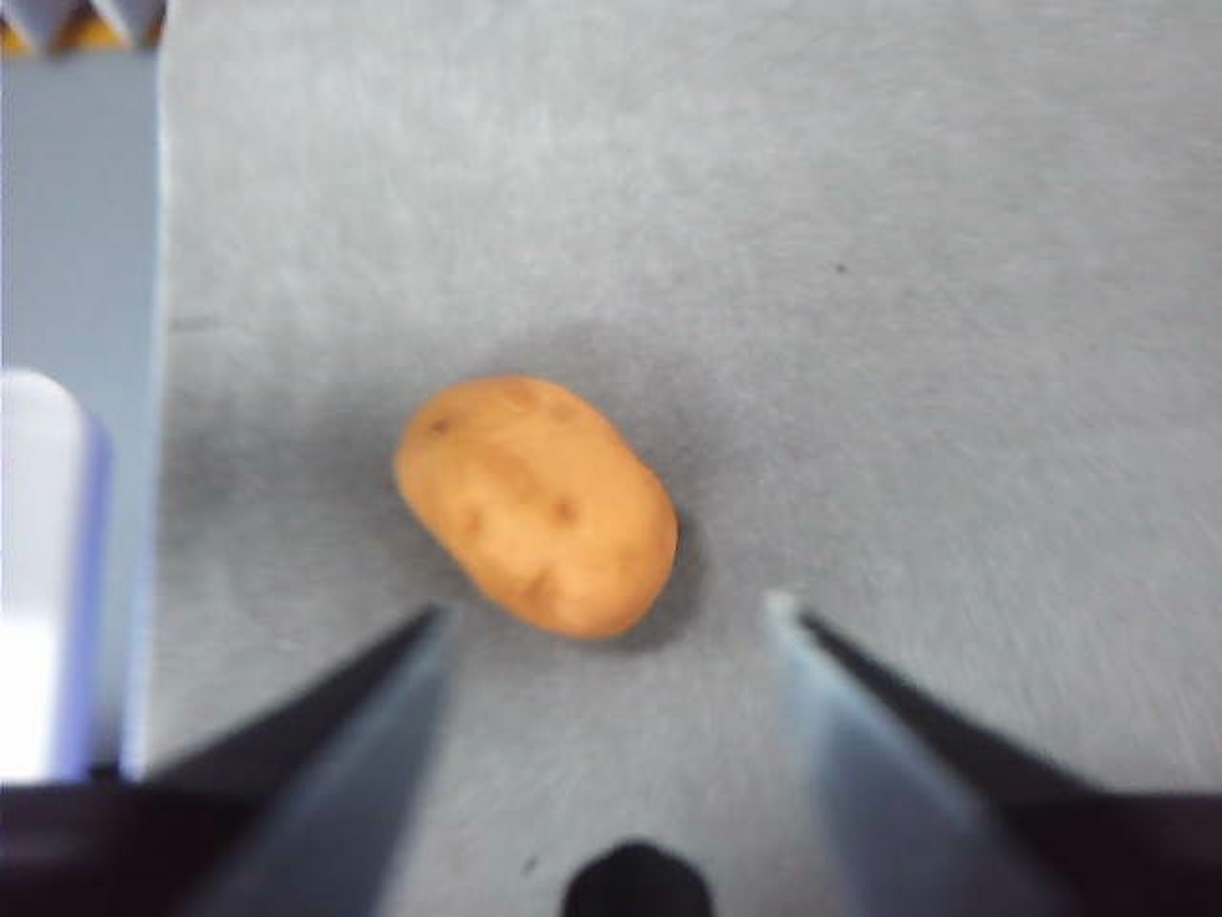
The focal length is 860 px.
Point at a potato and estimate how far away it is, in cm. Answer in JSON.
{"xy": [539, 505], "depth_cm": 22.7}
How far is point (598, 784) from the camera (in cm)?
25.1
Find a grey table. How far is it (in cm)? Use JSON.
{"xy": [917, 287], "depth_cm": 31.9}
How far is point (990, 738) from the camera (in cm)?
9.2
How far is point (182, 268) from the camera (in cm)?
30.7
